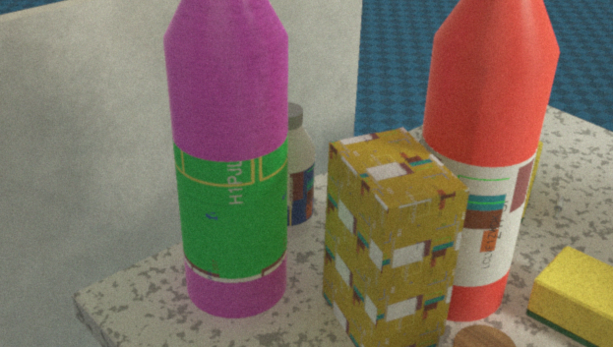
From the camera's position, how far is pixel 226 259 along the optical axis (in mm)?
561

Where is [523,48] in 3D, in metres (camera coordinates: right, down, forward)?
(0.144, -0.083, 0.470)

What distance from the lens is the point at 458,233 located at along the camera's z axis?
19.95 inches

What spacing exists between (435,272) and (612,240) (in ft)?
0.889

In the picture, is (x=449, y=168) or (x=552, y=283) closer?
(x=449, y=168)

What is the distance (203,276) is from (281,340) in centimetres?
8.2

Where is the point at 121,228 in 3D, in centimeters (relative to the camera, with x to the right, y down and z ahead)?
(-25.9, 7.7, 100.0)

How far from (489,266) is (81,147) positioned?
554 millimetres

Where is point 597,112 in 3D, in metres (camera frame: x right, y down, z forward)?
(0.926, -0.194, 2.244)

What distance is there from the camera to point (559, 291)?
572 millimetres

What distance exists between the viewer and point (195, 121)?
0.498m

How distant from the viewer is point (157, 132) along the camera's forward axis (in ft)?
3.187

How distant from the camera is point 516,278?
64.4 centimetres

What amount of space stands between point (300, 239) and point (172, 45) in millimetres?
267

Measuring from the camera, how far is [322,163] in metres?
1.248

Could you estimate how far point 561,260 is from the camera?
60.3 cm

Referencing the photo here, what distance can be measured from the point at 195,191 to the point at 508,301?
0.291 meters

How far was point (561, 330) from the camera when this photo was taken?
0.585 meters

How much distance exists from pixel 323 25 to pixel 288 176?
20.14 inches
